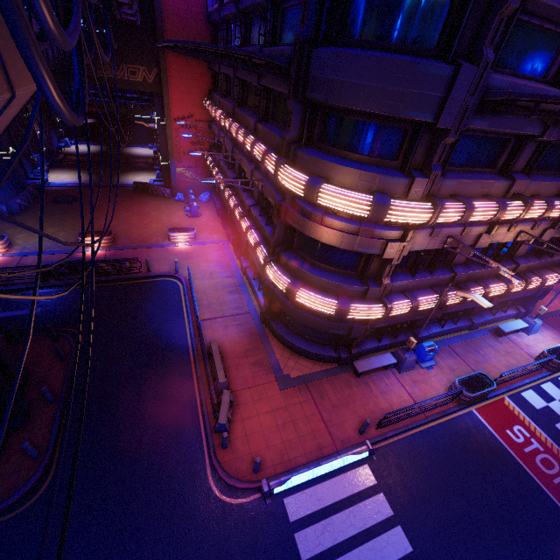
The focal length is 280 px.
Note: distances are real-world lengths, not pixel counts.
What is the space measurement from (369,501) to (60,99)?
14253mm

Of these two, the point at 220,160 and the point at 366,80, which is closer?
the point at 366,80

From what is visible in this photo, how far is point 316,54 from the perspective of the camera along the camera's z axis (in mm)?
8930

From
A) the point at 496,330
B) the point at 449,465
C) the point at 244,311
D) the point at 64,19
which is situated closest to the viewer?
the point at 64,19

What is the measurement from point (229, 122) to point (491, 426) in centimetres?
2215

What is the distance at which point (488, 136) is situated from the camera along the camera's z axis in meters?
10.2

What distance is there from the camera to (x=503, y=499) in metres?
11.3

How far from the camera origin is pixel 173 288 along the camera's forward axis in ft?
61.8

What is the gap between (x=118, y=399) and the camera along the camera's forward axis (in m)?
12.5

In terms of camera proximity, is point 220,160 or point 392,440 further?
point 220,160

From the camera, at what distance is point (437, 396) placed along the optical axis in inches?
513

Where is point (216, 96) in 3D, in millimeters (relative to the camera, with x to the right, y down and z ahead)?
(-5087, -14700, 22453)

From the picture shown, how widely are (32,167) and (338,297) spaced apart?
36.8 meters

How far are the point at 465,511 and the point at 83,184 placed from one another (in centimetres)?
3874

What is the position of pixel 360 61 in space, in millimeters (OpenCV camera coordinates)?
(2324, -6268, 8039)

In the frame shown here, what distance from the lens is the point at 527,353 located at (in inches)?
712

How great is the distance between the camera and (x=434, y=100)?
318 inches

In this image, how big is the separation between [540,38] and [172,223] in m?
24.7

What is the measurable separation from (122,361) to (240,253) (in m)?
11.9

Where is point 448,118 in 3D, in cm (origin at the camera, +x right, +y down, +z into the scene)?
(499, -478, 830)

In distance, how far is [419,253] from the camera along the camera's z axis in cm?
1288

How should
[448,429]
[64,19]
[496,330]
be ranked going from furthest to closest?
1. [496,330]
2. [448,429]
3. [64,19]

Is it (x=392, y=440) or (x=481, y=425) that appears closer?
(x=392, y=440)
